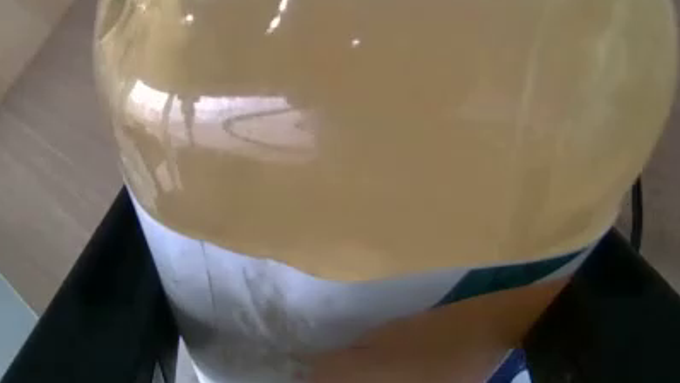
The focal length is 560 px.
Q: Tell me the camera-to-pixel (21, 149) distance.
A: 0.592 metres
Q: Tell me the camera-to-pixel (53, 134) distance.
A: 0.583 metres
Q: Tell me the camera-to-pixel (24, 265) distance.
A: 0.504 metres
